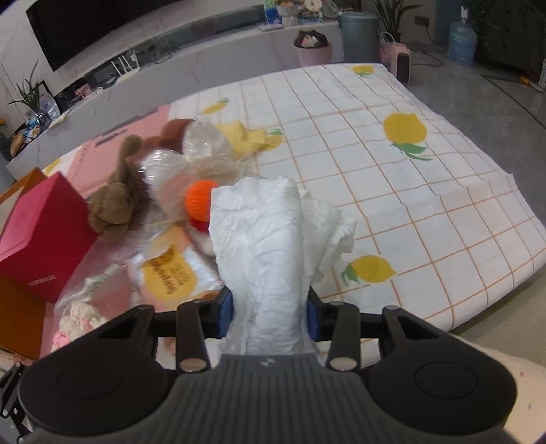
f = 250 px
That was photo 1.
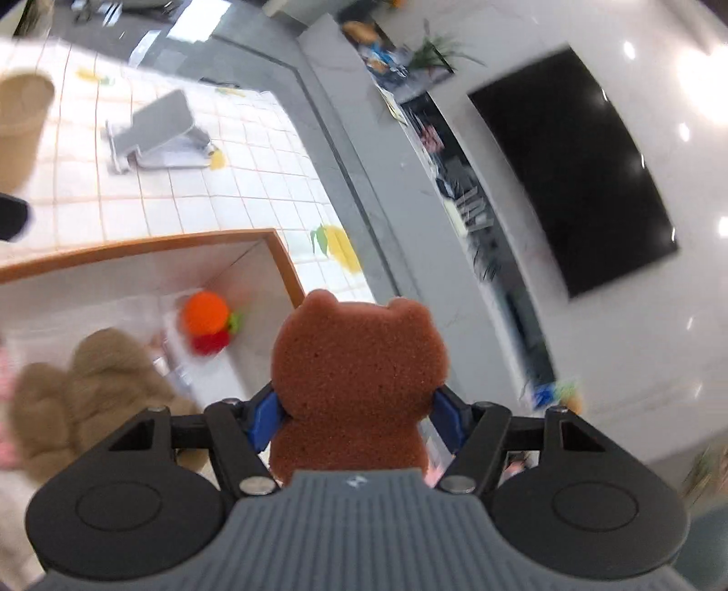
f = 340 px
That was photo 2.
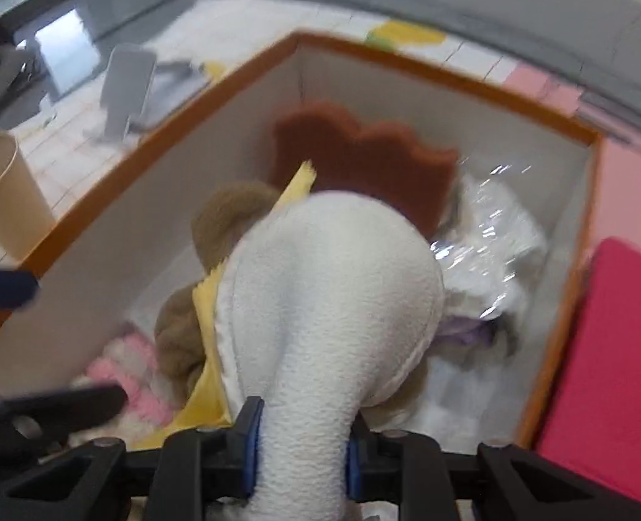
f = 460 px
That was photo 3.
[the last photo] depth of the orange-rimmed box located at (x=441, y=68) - 26.1 centimeters
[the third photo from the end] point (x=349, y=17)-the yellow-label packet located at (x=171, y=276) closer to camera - the yellow-label packet located at (x=171, y=276)
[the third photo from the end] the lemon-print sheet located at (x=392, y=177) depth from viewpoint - 27.7 centimeters
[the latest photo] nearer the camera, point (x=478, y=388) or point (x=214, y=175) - point (x=478, y=388)
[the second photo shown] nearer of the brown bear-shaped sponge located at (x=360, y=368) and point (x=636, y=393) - the brown bear-shaped sponge located at (x=360, y=368)
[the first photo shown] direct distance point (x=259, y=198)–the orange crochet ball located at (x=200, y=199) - 12.4 centimeters
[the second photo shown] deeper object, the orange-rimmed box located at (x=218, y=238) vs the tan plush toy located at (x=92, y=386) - the orange-rimmed box
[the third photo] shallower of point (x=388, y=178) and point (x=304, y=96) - point (x=388, y=178)
